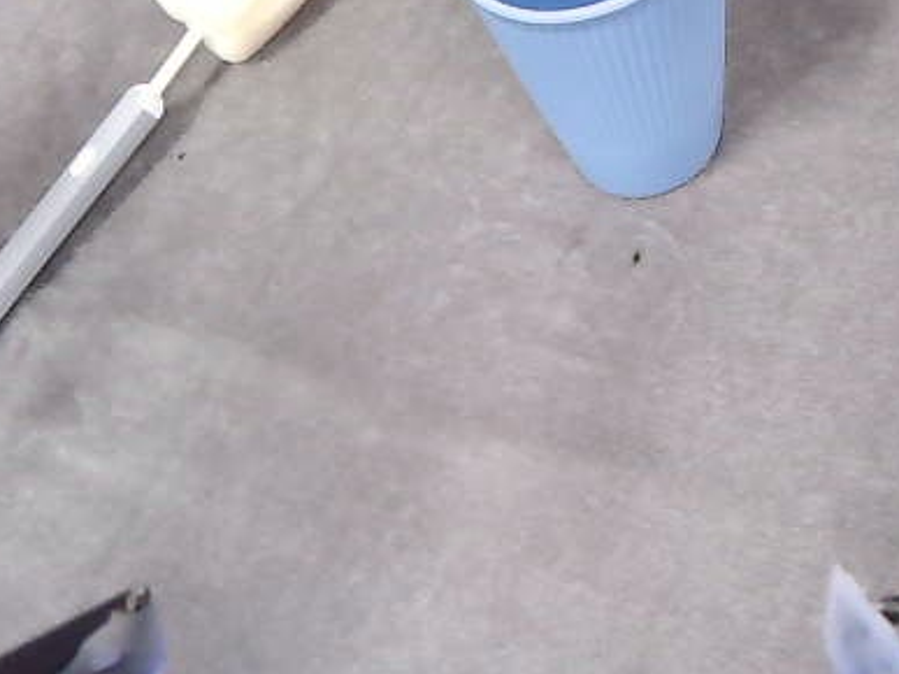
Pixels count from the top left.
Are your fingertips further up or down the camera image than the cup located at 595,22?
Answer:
Down.
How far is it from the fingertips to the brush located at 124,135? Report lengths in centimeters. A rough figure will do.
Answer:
40 cm.
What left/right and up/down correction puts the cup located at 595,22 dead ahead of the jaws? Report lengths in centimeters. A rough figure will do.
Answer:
3 cm to the right / 7 cm up.
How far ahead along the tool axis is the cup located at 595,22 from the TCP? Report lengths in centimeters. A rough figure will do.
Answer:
19 cm.
